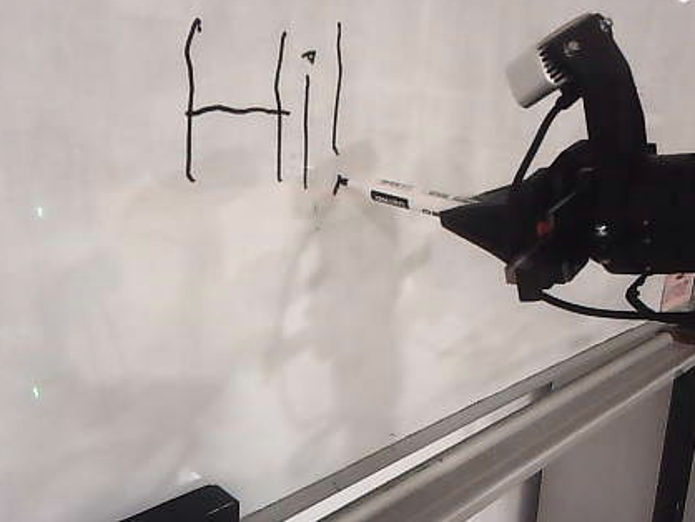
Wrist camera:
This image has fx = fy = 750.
Operator: From this vantage point, how far off is the whiteboard at 29,303? Give it in centimetres.
Robot: 36.2 cm.
Operator: From this vantage point, how far off is the marker at 399,198? Give it in centimetres.
Robot: 48.4 cm.
Operator: From this vantage point, how far off is the spot at pixel 318,509? Give it in centimetres.
Robot: 56.7 cm.
Operator: From this vantage point, how far off is the spot at pixel 115,418? Give it in centimetres.
Robot: 41.6 cm.
Operator: From this vantage point, how far off is the spot at pixel 55,275? Give it in centimetres.
Robot: 37.0 cm.
Operator: From this vantage point, how far off is the spot at pixel 556,248? Give it in centimetres.
Robot: 37.3 cm.
